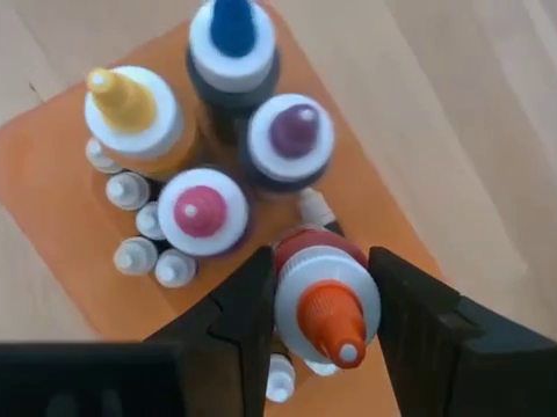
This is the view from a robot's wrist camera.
d(the spot at pixel <386, 221>, the red bottle near <317, 304>) = 0.148 m
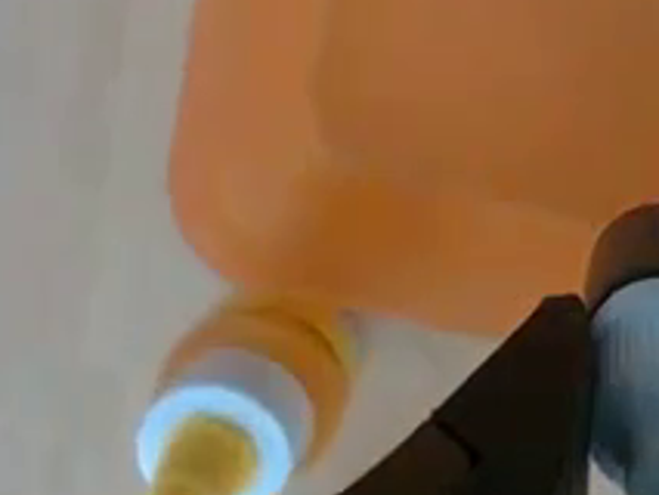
d(the yellow bottle near <221, 434>, the spot at pixel <47, 239>) = 0.125 m
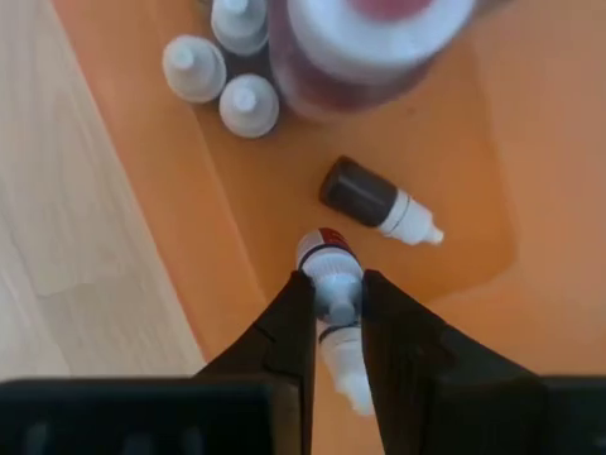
d(the spot at pixel <33, 143>, the spot at pixel <386, 38>) = 0.137 m
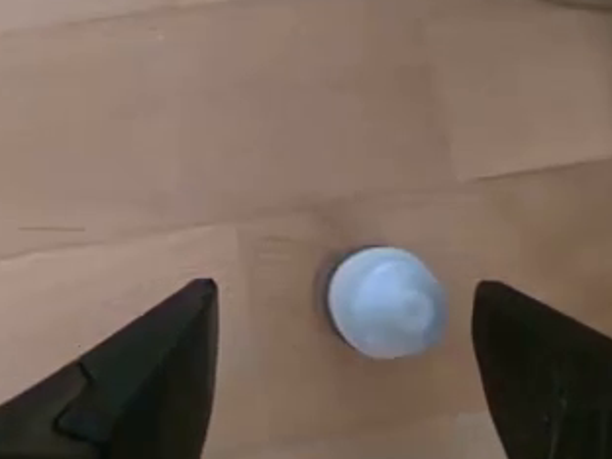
d(the spot at pixel <369, 161>, the pale-capped food coloring bottle near <387, 303>) = 0.048 m
